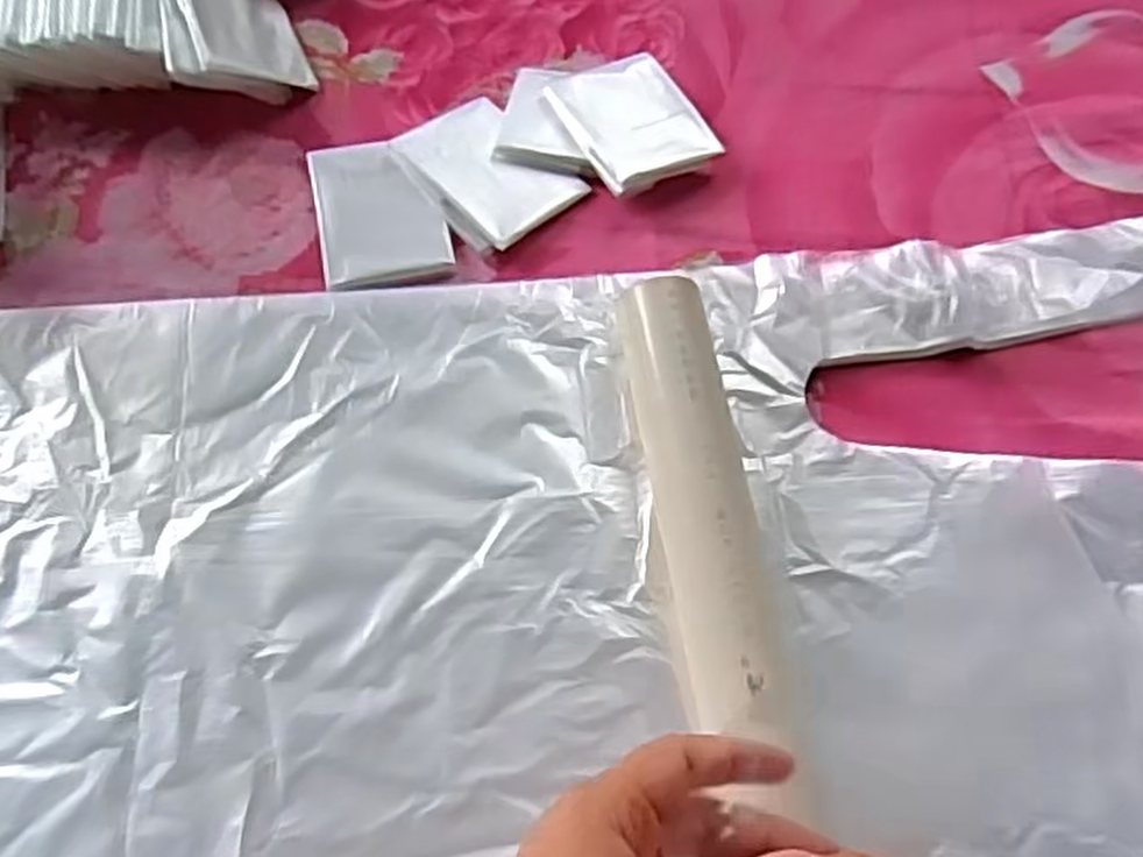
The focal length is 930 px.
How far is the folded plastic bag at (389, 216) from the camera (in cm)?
47.2
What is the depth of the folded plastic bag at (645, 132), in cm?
49.0
